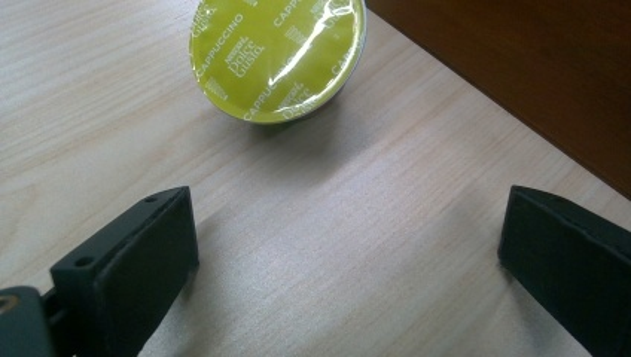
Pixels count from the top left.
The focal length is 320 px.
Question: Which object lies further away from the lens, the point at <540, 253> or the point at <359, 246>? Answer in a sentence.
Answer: Between the point at <540, 253> and the point at <359, 246>, the object deeper in the scene is the point at <359, 246>.

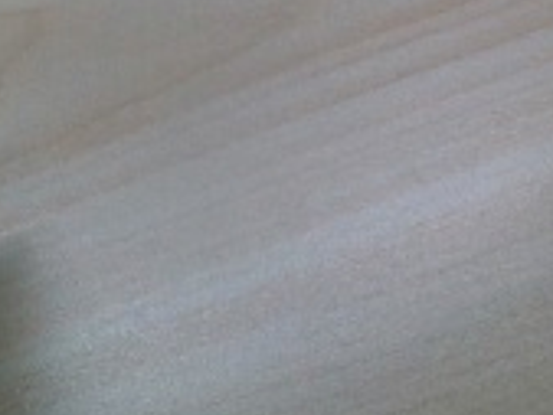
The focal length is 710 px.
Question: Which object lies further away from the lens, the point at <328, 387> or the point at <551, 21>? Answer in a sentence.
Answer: Between the point at <328, 387> and the point at <551, 21>, the object deeper in the scene is the point at <551, 21>.

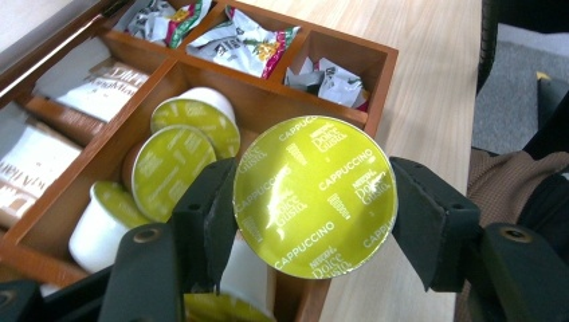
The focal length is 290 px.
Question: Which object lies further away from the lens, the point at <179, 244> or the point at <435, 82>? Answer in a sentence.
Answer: Between the point at <179, 244> and the point at <435, 82>, the object deeper in the scene is the point at <435, 82>.

